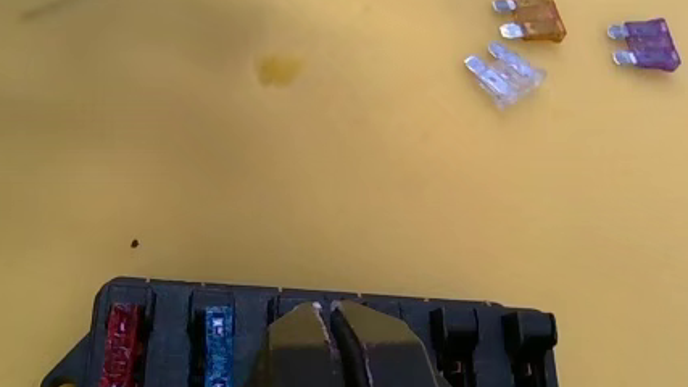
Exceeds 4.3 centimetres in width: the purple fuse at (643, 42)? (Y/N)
N

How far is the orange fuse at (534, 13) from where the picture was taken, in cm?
The distance from the camera to the orange fuse at (534, 13) is 19.2 centimetres.

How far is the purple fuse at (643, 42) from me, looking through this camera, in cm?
The purple fuse at (643, 42) sits 19.5 centimetres from the camera.

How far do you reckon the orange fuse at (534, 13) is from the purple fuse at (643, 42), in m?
The distance of the orange fuse at (534, 13) from the purple fuse at (643, 42) is about 0.037 metres.

